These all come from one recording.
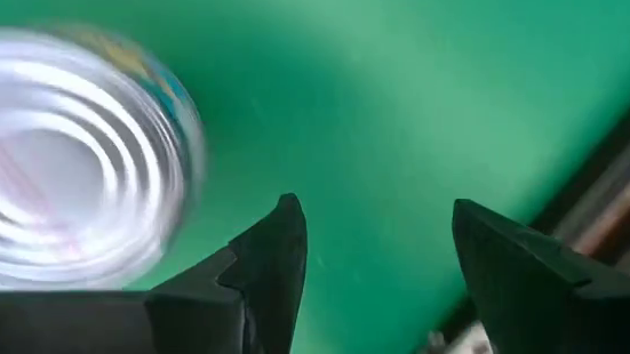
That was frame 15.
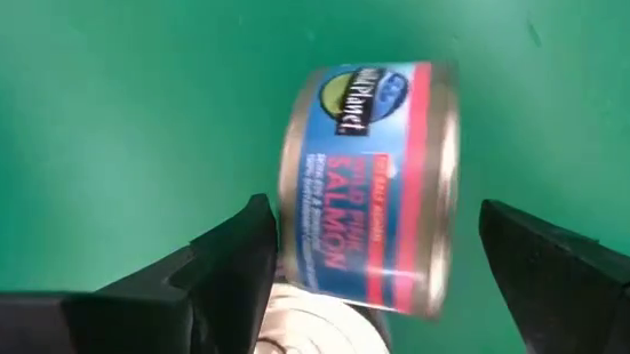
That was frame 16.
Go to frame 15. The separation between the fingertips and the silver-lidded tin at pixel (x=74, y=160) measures 86 millimeters.
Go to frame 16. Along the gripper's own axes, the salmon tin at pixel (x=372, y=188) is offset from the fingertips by 5 millimeters left, 18 millimeters up and 20 millimeters back.
